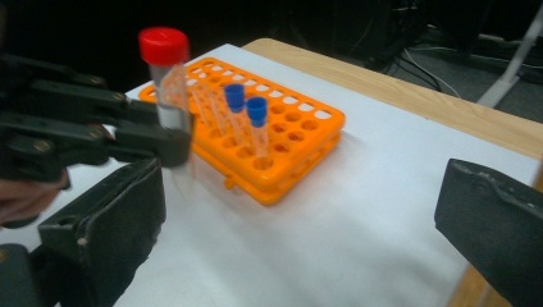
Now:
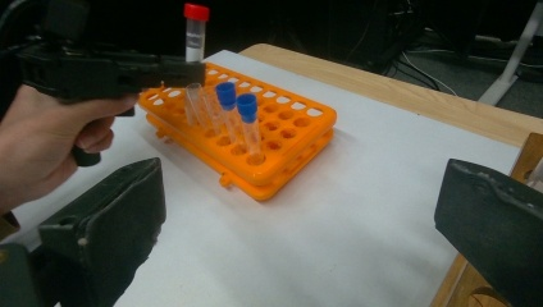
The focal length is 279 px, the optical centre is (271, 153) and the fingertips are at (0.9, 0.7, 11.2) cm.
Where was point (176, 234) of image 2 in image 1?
[179, 237]
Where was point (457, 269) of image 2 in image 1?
[469, 284]
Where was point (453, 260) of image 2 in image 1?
[463, 272]
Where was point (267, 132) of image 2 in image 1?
[273, 134]
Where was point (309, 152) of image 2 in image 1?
[316, 156]
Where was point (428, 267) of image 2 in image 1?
[437, 279]
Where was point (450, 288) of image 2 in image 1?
[461, 304]
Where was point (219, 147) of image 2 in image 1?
[225, 149]
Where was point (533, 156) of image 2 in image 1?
out of view
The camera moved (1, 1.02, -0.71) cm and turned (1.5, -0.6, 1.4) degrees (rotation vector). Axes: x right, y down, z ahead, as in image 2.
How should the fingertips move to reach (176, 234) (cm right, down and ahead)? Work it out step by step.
Match in image 1: (179, 237)
Lens distortion: small
Without the rotation = (179, 237) rotated by (-1.5, 0.6, -1.4) degrees = (184, 247)
Parallax in y = 247 − 234 = 13 px
Pixels from centre = 247 − 153 = 94 px
Depth = (focal length × move down − pixels from centre × move ahead) / parallax = (279 × 1.02 − 94 × (-0.71)) / 13 = (284.58 − (-66.74)) / 13 = 351.32 / 13 = 27.0 cm
Right of the camera ≈ -9.3 cm
Down from the camera ≈ 8.0 cm
Offset = (right, down, depth) − fingertips = (-9.3, 8.0, 27.0) − (0.9, 0.7, 11.2) = (-10.2, 7.3, 15.8) cm
Between the fingers? no
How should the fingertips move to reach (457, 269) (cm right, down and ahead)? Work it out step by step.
Match in image 1: (469, 284)
Lens distortion: small
Without the rotation = (469, 284) rotated by (-1.5, 0.6, -1.4) degrees = (479, 289)
Parallax in x = 479 − 457 = 22 px
Pixels from centre = 479 − 271 = 208 px
Depth = (focal length × move right − pixels from centre × move ahead) / parallax = (279 × 1 − 208 × (-0.71)) / 22 = (279 − (-147.68)) / 22 = 426.68 / 22 = 19.4 cm
Right of the camera ≈ 13.1 cm
Down from the camera ≈ 8.2 cm
Offset = (right, down, depth) − fingertips = (13.1, 8.2, 19.4) − (0.9, 0.7, 11.2) = (12.2, 7.5, 8.2) cm
Between the fingers? no
